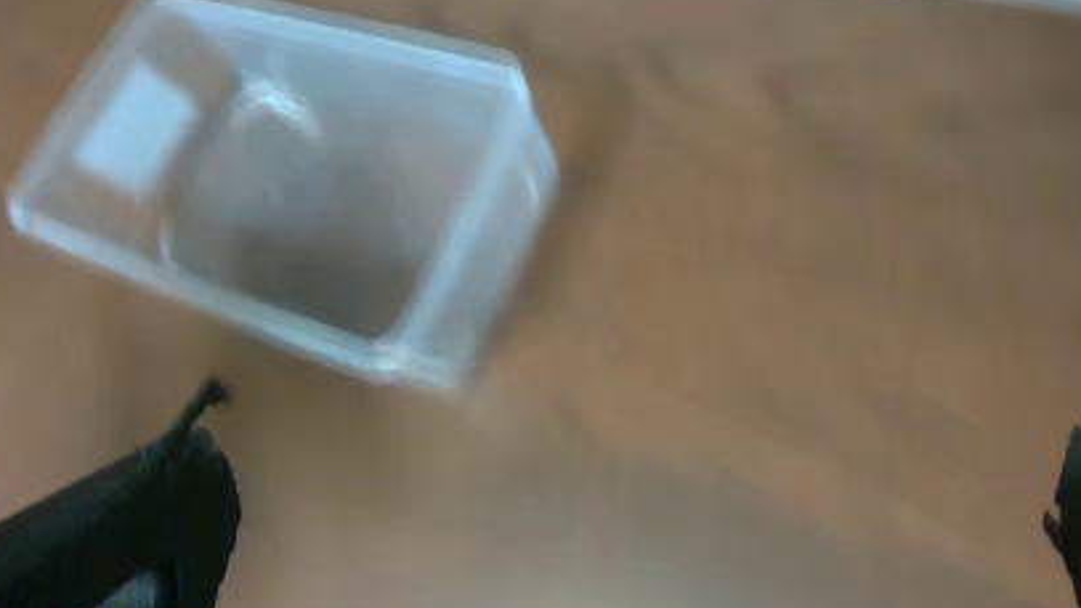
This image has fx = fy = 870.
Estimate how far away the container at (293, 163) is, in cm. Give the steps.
Real size ≈ 32.2 cm
Edge pixels: (88, 66), (523, 257)
Size in the image = √((523 − 88)² + (257 − 66)²) = 475 px
Depth = focal length × real size / size in the image = 870 × 32.2 / 475 = 59.0 cm
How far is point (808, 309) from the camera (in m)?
0.492
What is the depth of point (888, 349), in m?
0.472
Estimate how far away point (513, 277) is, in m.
0.548
